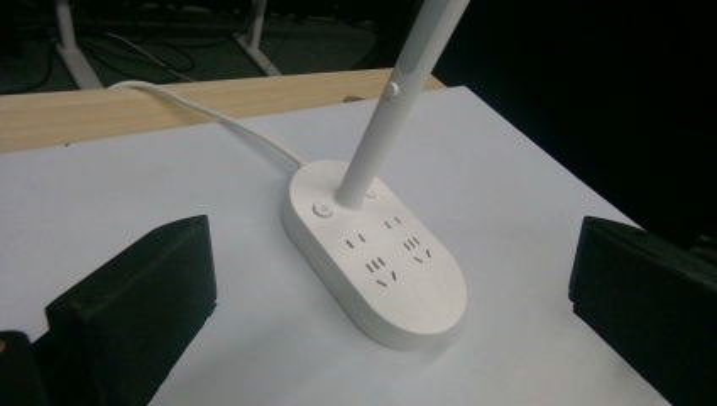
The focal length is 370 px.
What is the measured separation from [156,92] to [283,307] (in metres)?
0.283

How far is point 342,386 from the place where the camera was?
9.38 inches

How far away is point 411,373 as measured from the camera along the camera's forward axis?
261mm

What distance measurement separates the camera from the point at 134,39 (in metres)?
1.625

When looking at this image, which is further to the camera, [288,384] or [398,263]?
[398,263]

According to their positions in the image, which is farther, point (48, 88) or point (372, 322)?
point (48, 88)

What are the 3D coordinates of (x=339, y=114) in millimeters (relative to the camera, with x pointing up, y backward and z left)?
(110, -454, 24)

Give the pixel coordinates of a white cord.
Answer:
(210, 112)

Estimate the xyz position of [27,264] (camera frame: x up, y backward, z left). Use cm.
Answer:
(-3.7, -22.0, 20.0)

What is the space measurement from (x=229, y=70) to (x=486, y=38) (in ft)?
4.236

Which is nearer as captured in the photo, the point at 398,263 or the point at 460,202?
the point at 398,263

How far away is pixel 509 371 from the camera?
0.293 meters

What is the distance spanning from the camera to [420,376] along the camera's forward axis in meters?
0.262

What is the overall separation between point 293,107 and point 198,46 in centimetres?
160.2

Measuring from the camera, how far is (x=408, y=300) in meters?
0.265

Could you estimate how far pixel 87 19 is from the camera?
1.597m

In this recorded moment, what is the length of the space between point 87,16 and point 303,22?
1.148 m

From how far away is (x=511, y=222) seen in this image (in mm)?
433
